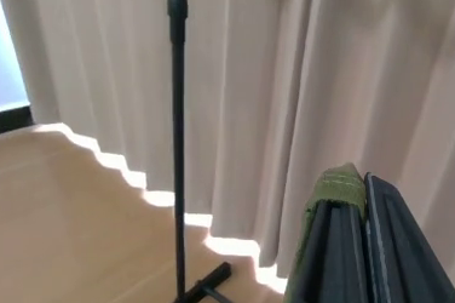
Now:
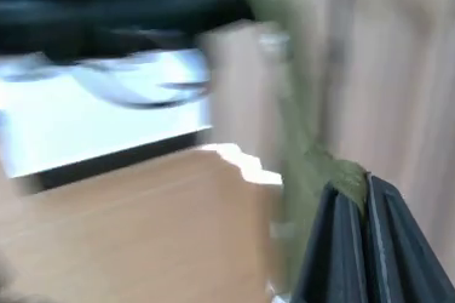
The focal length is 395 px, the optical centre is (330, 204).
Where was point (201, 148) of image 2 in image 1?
[31, 130]
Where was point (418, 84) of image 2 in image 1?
[276, 44]
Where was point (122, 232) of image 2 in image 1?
out of view
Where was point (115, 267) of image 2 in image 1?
out of view
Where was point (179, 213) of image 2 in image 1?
[5, 206]
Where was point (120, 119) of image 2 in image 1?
out of view
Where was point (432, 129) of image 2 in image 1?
[295, 93]
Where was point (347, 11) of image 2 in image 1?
out of view
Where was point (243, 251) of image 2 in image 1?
[96, 242]
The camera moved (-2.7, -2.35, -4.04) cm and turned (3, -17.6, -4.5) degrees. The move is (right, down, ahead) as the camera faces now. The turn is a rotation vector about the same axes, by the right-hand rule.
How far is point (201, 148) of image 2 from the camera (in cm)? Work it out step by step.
In image 1: (31, 130)
Lens distortion: small
With the camera's turn undone = (31, 130) rotated by (-3, 17.6, 4.5) degrees = (196, 146)
Disparity in x = 196 − 201 = -5 px, too small to triangulate
Depth ≈ 193.7 cm
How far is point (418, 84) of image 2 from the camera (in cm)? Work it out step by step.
In image 1: (276, 44)
Lens distortion: small
With the camera's turn undone = (276, 44) rotated by (-3, 17.6, 4.5) degrees = (410, 67)
Disparity in y = 67 − 84 = -17 px
Pixels from centre = 67 − 204 = -137 px
Depth = (focal length × move down − pixels from centre × move ahead) / disparity = (395 × (-2.35) − (-137) × (-4.04)) / (-17) = (-928.25 − 553.48) / (-17) = -1481.73 / (-17) = 87.2 cm
